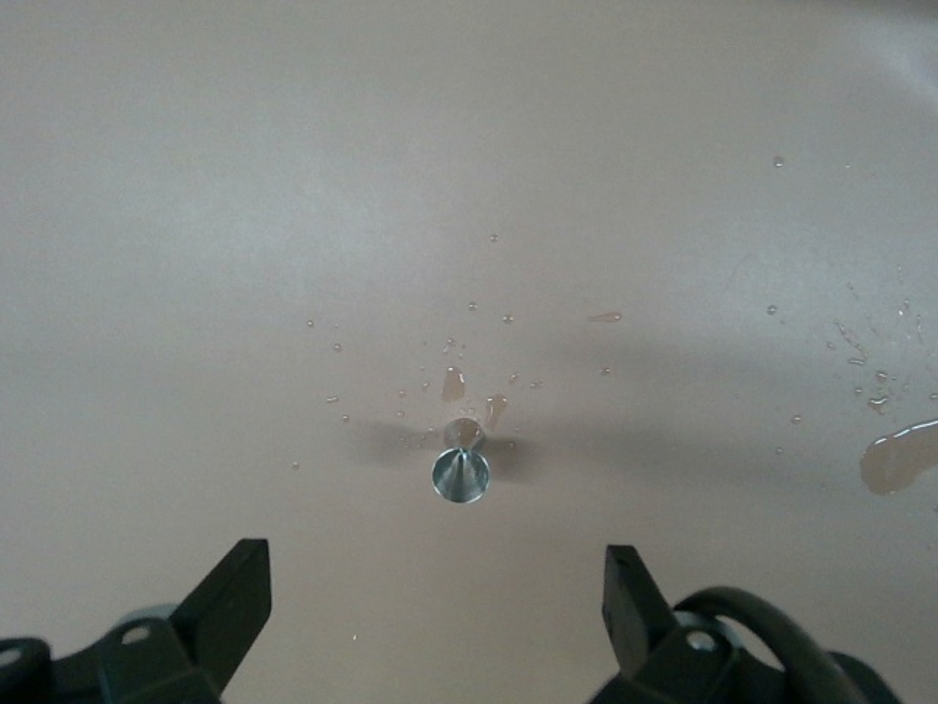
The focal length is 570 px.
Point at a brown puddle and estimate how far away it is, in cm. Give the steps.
Pixel: (900, 455)
Edge pixels: (893, 432), (912, 480)
Apparent size = √((912 - 893)² + (480 - 432)²) = 52 px
Actual size ≈ 5.5 cm
Distance from the camera = focal length · actual size / apparent size = 570 · 5.5 / 52 = 60.3 cm
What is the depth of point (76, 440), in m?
0.589
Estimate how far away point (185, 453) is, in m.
0.590
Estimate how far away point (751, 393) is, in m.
0.573
